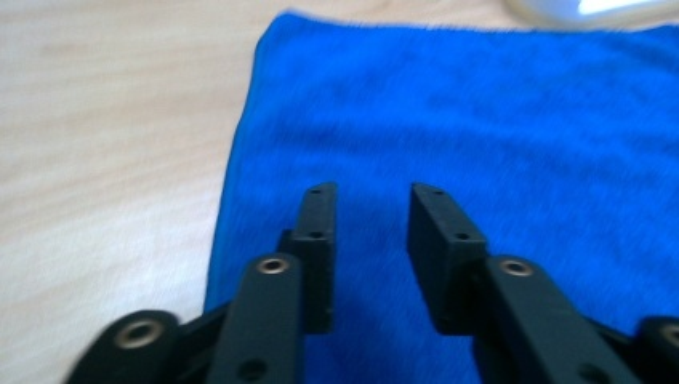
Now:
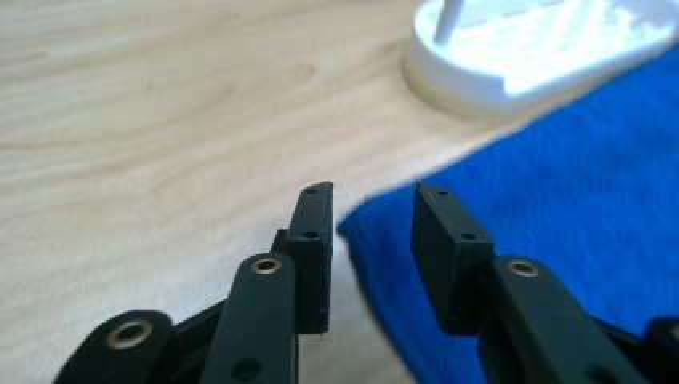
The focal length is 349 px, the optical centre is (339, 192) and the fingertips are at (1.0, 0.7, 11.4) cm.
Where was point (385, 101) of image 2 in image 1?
[490, 16]
